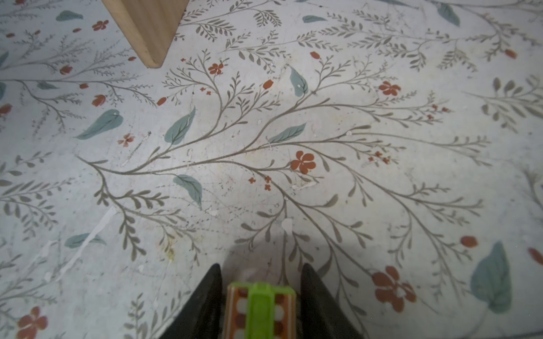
Depth to the surface at x=378, y=225, please.
10.6 centimeters
Would you say the surface at x=128, y=281 or the surface at x=66, y=160 is farther from the camera?
the surface at x=66, y=160
How far does the camera sit from the surface at x=462, y=33?
16.4 centimeters
Tell me which of the surface at x=182, y=101 and the surface at x=180, y=176 is more distant from the lens.
the surface at x=182, y=101
Based on this photo, what's the distance between the surface at x=66, y=160 and the surface at x=182, y=101?
8.7 centimeters
what is distance of the surface at x=265, y=72 to the camera
15.7 centimeters
Could you tell me how far apart the surface at x=378, y=225 and the surface at x=128, y=281 really are?
13.7 centimeters
If you measured straight from the surface at x=180, y=176 to the surface at x=265, y=72 with a ruler, what would you get?
10.2 centimeters
